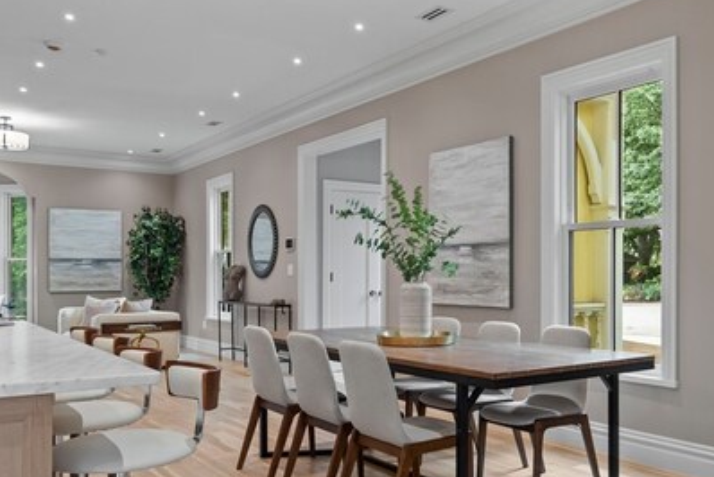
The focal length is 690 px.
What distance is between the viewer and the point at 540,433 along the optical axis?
302 centimetres

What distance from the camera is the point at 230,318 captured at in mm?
9339

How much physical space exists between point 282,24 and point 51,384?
13.4 ft

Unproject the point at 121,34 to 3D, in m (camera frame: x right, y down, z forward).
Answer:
(-1.76, -1.54, 5.61)

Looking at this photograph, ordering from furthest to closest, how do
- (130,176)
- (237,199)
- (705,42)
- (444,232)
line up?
(130,176)
(237,199)
(444,232)
(705,42)

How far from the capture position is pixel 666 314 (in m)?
3.66

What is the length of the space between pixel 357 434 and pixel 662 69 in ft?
8.50

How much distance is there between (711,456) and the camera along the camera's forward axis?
3345 mm

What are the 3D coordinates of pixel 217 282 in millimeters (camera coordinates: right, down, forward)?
(-1900, 623, 9931)

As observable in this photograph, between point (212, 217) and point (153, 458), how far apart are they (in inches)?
325

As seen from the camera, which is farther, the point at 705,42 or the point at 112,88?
the point at 112,88

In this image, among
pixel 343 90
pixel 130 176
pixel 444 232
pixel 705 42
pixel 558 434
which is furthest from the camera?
pixel 130 176

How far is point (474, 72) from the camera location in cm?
517

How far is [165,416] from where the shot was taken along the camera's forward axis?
5.47 metres

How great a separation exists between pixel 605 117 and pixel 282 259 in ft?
15.1

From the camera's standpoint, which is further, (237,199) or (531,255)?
(237,199)

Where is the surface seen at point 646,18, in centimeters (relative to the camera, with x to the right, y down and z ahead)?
(166, -126, 385)

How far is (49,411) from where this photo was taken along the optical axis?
166cm

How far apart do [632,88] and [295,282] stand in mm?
4565

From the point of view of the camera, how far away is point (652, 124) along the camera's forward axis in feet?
12.9

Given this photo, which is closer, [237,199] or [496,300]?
[496,300]

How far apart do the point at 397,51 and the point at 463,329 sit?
2340 mm

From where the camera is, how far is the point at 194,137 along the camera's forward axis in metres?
9.50
